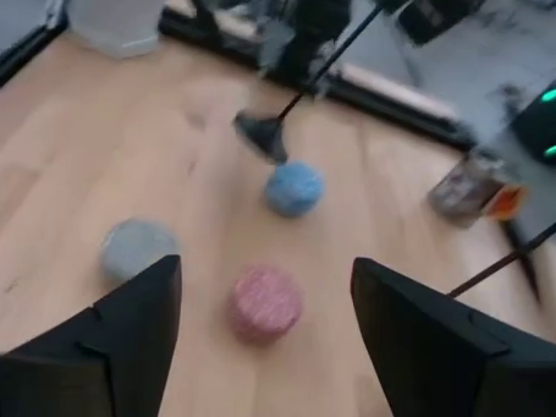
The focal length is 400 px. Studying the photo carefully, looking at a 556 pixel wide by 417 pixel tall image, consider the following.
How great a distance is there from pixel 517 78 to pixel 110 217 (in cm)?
535.5

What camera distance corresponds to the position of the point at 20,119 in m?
0.394

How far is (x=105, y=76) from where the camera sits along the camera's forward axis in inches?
19.70

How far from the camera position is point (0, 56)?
1.438 feet

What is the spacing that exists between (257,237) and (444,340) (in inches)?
14.09

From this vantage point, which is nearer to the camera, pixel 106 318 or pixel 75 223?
pixel 106 318

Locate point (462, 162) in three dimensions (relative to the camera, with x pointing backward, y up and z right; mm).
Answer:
(-591, 66, 258)

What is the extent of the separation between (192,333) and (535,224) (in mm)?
2898

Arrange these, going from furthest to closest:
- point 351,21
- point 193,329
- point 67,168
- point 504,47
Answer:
point 504,47
point 351,21
point 67,168
point 193,329

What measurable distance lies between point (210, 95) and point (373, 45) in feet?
11.375

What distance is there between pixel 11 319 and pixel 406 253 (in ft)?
1.403

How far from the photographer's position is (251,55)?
65.7 cm

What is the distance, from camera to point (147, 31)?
546 millimetres

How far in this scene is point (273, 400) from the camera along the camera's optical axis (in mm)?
317

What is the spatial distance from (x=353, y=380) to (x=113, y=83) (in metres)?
0.444

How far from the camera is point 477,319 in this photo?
0.250 feet

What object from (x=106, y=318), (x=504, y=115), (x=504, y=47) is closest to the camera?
(x=106, y=318)

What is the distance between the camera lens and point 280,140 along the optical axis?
1.793ft

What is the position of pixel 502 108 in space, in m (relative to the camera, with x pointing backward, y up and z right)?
(-3.922, 0.932, 2.071)

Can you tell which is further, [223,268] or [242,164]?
[242,164]

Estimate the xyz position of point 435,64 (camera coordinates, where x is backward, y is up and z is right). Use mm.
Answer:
(-4032, 1402, 1515)

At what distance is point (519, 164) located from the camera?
10.609 ft
